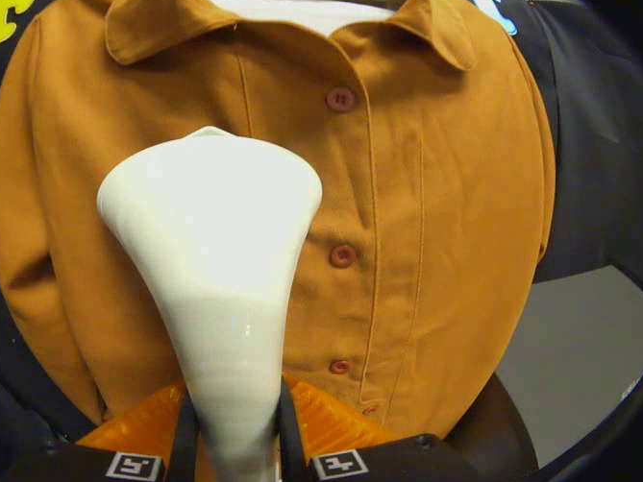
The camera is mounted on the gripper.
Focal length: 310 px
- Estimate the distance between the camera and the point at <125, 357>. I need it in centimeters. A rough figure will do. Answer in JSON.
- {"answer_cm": 16}
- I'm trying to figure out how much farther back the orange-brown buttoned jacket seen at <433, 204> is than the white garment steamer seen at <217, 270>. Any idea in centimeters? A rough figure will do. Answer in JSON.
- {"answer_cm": 8}
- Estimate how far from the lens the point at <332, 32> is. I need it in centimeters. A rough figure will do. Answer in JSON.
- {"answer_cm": 14}
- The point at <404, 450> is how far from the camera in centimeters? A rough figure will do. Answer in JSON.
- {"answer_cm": 7}
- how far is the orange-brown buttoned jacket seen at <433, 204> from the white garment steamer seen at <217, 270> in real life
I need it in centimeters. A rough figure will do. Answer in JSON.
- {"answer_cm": 14}
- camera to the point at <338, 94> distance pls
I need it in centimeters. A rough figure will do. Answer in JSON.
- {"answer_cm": 15}
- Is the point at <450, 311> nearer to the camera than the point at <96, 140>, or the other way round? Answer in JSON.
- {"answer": "point at <96, 140>"}
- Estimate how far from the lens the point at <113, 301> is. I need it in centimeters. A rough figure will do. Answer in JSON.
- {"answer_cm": 15}
